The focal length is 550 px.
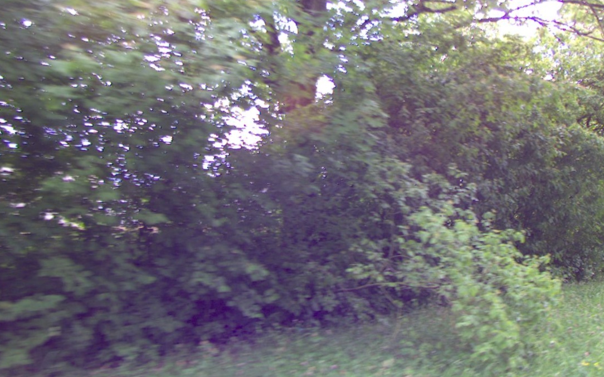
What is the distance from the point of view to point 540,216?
405 inches

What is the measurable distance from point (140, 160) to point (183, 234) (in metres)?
1.22

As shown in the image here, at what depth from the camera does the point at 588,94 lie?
10347 millimetres

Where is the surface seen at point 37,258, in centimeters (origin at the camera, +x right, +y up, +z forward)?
(-243, -62, 501)

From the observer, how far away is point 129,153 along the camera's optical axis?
4208mm

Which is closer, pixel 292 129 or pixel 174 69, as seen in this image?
pixel 174 69

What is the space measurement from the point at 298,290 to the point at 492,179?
12.5 ft

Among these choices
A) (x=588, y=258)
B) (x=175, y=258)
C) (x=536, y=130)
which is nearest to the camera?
(x=175, y=258)

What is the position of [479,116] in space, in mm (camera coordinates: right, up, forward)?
(2504, 981, 7950)

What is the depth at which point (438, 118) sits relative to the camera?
7123mm

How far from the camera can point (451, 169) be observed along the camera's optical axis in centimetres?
704

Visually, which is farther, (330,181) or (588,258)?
(588,258)

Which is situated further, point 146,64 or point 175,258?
point 175,258

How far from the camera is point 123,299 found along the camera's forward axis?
4.74 m

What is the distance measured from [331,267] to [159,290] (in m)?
2.05

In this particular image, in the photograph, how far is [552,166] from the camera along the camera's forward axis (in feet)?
30.1

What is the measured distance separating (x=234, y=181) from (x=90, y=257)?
1.74 meters

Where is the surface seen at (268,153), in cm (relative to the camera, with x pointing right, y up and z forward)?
(-33, 31, 531)

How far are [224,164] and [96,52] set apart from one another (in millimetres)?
2422

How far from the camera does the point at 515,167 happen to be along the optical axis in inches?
338

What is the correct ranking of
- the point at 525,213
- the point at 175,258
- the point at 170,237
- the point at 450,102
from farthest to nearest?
the point at 525,213 > the point at 450,102 > the point at 175,258 > the point at 170,237

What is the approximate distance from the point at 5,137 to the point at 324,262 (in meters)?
3.78

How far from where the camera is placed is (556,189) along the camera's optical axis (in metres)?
10.1
